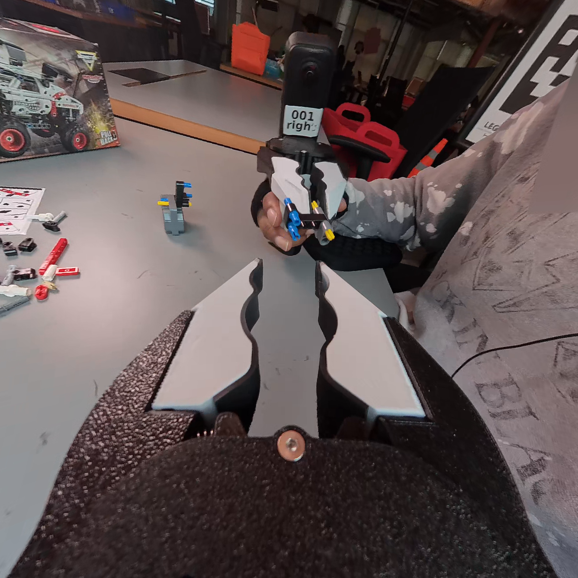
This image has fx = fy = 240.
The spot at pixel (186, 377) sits 7.0 cm from the camera.
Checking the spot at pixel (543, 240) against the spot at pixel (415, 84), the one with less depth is the spot at pixel (543, 240).
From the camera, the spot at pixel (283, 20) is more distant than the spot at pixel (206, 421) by 402.7 cm.
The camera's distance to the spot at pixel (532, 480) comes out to 15.5 cm.
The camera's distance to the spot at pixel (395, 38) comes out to 413.9 cm.
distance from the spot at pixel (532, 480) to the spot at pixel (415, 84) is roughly 637.8 cm
